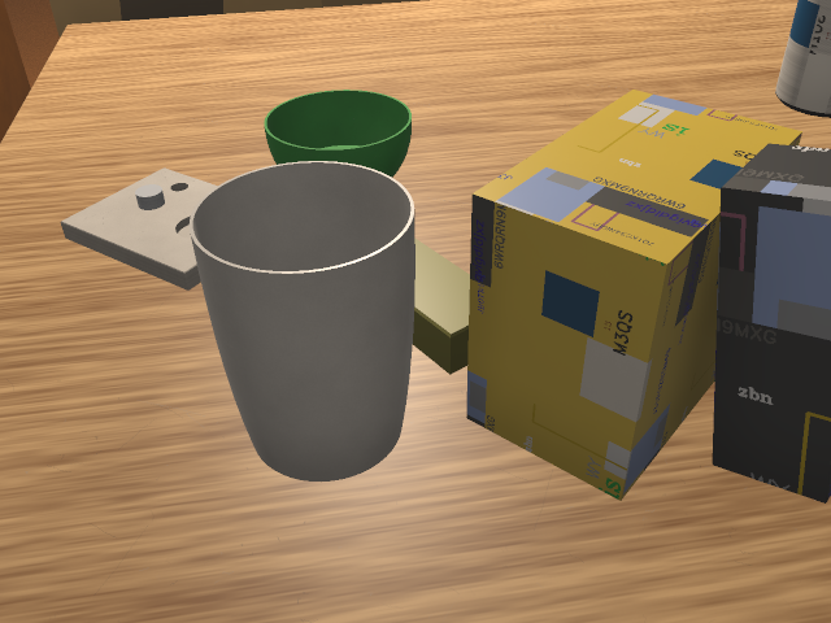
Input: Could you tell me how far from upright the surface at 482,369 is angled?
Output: About 0 deg.
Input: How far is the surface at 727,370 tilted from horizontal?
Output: About 90 deg.
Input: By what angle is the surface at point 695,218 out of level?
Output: About 0 deg.
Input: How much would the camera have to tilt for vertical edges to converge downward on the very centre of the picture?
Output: About 53 deg.
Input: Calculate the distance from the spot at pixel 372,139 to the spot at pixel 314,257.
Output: About 26.1 cm.
